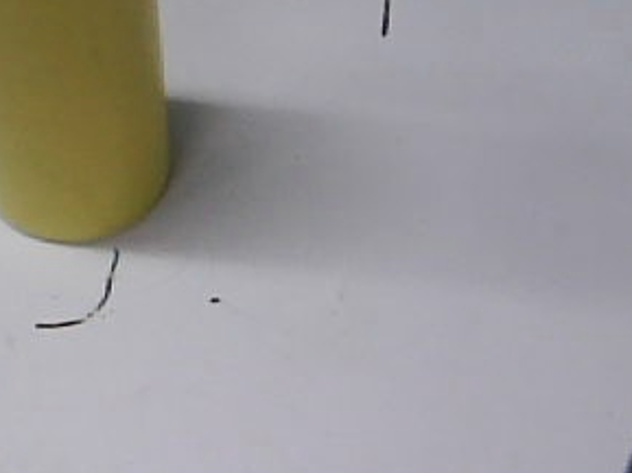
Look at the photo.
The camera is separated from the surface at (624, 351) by 347 millimetres.
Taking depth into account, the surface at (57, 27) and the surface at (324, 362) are 134 millimetres apart.
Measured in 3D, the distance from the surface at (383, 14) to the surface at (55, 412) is 192 millimetres.
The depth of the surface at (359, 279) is 354 millimetres.
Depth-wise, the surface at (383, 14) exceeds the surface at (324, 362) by 72 millimetres.
